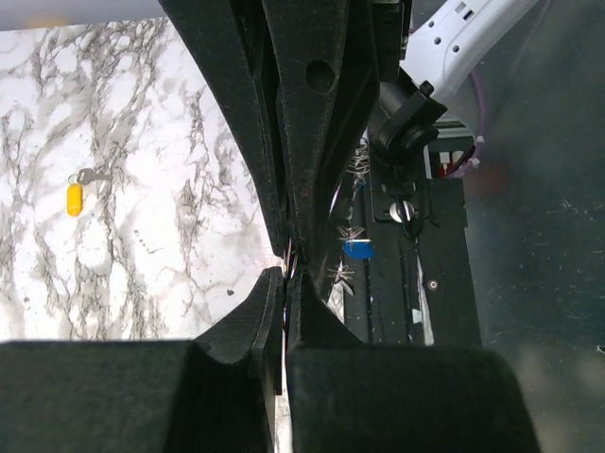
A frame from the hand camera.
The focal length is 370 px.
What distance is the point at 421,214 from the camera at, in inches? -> 18.1in
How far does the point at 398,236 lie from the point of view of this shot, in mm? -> 463mm
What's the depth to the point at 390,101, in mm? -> 362mm
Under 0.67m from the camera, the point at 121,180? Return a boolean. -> True
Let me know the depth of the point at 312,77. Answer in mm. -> 100mm
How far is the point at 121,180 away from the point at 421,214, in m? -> 0.412m
